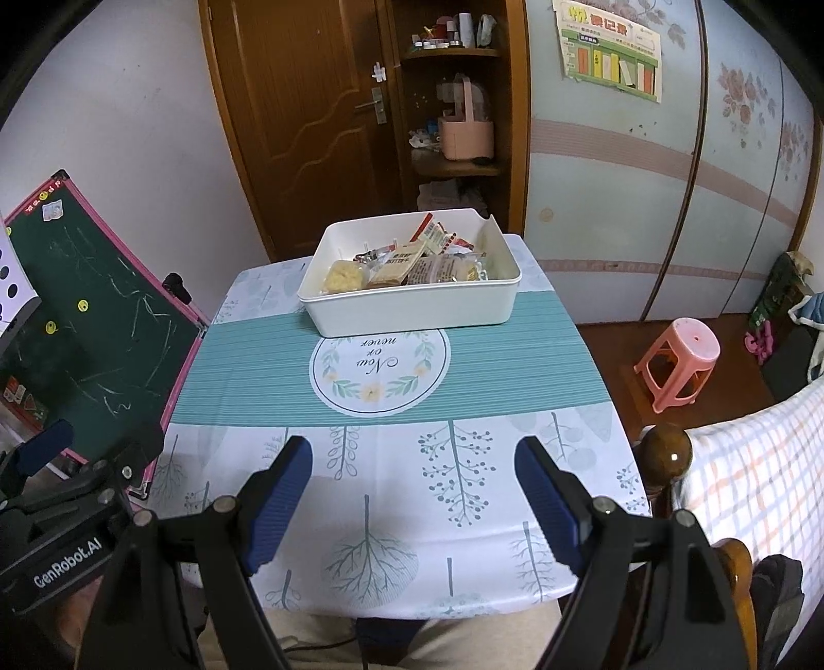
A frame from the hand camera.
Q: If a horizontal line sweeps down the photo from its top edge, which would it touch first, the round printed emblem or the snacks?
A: the snacks
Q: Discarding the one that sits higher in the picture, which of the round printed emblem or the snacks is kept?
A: the round printed emblem
